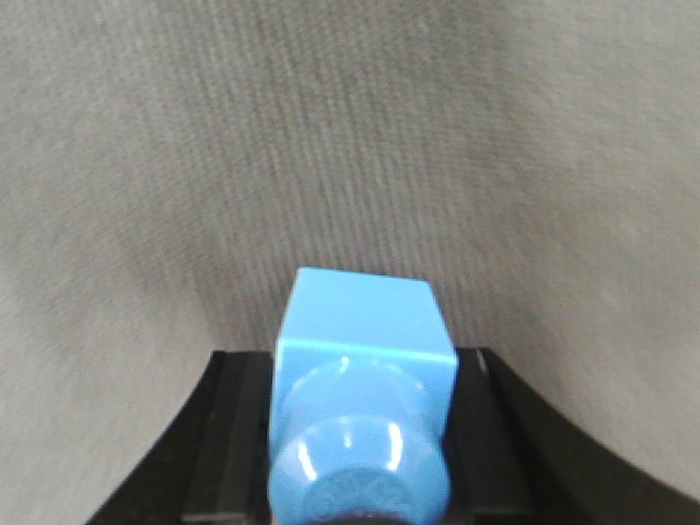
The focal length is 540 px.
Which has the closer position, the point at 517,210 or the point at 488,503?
the point at 488,503

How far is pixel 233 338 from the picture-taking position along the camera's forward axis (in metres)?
0.146

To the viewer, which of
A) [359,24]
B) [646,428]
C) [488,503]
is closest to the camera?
[488,503]

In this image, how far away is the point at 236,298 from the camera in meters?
0.143

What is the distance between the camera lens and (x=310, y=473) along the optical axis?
0.075 m

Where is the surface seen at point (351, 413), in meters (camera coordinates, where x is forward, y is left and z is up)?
(0.078, 0.000, -0.024)

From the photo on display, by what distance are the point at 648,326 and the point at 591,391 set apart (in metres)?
0.022

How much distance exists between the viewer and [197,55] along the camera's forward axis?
12.5 cm

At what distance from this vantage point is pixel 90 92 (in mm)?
129

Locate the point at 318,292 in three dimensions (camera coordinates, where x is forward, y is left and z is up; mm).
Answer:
(108, 6, -9)

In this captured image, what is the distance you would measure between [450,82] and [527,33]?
0.019m

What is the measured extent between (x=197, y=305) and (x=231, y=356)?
0.121ft

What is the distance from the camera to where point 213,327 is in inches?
5.73

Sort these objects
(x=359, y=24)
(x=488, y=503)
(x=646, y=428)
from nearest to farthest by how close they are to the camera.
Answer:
(x=488, y=503) → (x=359, y=24) → (x=646, y=428)

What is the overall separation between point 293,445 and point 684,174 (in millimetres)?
106

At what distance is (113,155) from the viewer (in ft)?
0.440

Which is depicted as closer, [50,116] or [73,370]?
[50,116]

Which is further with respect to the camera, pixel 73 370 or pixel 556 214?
pixel 73 370

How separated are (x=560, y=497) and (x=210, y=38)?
0.112 metres

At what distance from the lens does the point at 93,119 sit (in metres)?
0.131

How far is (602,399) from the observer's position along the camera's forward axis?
0.141 meters

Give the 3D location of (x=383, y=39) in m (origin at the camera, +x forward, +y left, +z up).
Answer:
(0.121, -0.008, 0.046)

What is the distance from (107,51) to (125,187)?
0.032 m
